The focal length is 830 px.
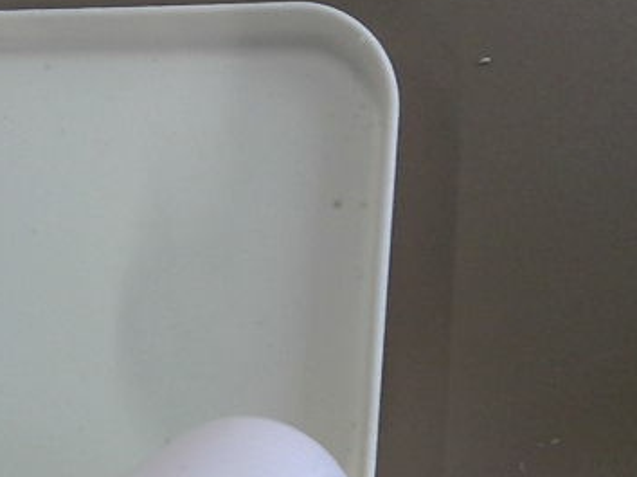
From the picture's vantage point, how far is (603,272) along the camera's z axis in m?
0.23

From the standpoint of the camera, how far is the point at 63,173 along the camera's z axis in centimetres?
28.6

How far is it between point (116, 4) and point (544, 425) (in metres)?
0.20

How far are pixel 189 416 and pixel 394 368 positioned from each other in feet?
0.22

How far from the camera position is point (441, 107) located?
0.831 ft

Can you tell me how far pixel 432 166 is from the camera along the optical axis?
25.2cm

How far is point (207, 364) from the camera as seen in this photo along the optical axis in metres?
0.26

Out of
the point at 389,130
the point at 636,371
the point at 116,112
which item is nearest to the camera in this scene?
the point at 636,371

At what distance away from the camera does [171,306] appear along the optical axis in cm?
26.9

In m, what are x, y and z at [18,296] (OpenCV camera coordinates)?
(-0.103, 0.020, 0.285)

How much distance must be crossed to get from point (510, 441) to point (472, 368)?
2.3 cm

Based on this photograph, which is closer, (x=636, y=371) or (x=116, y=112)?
(x=636, y=371)

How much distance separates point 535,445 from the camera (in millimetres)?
235

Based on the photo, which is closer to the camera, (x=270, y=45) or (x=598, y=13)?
(x=598, y=13)

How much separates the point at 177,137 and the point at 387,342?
0.318ft

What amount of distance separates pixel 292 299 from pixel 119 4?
12.2cm

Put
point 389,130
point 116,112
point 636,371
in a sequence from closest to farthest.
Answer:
point 636,371
point 389,130
point 116,112

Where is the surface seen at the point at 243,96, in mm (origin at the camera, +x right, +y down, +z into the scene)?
(-24, -46, 270)

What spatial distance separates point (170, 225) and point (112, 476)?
82 mm

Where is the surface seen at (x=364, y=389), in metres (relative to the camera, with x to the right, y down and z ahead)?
(0.014, 0.045, 0.248)

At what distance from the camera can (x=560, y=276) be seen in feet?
0.78

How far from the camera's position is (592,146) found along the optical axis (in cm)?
24.0
